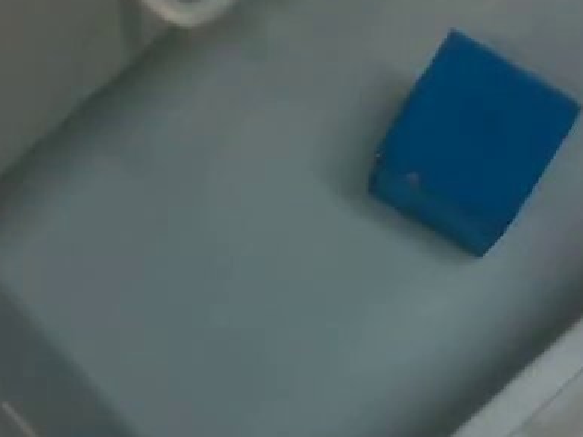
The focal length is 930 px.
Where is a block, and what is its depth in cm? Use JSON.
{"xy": [476, 139], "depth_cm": 30.5}
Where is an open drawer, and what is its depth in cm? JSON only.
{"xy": [283, 404], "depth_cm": 34.1}
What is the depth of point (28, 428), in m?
0.34
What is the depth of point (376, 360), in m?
0.35
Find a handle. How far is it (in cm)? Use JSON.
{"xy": [579, 419], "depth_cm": 33.9}
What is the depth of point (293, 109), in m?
0.36
